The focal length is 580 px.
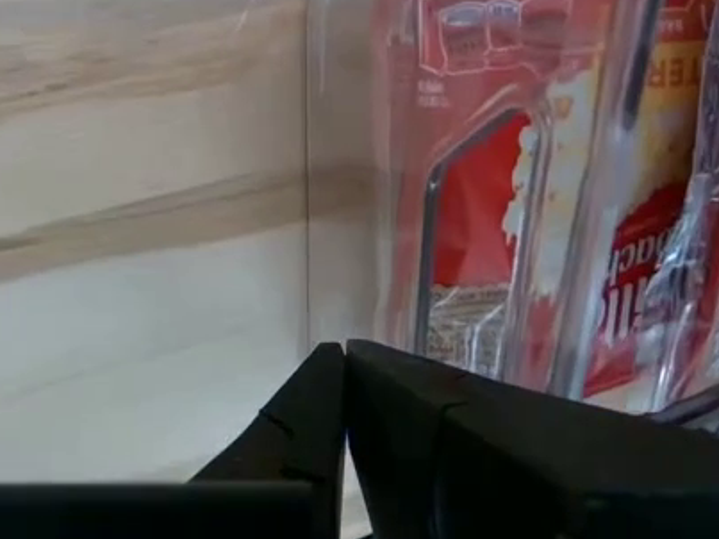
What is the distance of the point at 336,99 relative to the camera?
0.155 meters

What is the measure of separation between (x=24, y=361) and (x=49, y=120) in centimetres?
6.4

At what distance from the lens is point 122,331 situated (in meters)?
0.151

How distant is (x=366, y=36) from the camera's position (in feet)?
0.498

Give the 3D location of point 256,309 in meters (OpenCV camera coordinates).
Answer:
(-0.031, 0.012, 0.170)

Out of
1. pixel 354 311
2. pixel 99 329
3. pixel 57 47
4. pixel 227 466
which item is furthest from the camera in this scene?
pixel 354 311

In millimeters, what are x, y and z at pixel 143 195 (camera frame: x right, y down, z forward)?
(-54, -19, 139)

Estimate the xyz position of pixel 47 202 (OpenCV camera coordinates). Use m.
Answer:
(-0.074, -0.016, 0.129)

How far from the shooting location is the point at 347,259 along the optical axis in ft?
0.579

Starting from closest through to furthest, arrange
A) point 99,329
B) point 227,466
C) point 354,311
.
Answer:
point 227,466 → point 99,329 → point 354,311

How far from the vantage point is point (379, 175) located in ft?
0.545

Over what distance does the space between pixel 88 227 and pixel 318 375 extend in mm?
82

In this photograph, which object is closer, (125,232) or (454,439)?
(454,439)

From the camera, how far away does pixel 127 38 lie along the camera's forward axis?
0.124 m

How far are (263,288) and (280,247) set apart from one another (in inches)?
0.53

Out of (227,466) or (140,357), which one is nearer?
(227,466)

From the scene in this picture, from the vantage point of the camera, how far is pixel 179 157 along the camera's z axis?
0.140 m

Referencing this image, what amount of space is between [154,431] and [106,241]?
0.064m

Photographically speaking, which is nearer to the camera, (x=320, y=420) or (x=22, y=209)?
(x=320, y=420)

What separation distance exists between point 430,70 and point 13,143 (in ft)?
0.342

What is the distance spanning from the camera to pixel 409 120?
0.158 m

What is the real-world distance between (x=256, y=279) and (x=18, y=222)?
0.064m

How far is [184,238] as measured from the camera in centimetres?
14.9
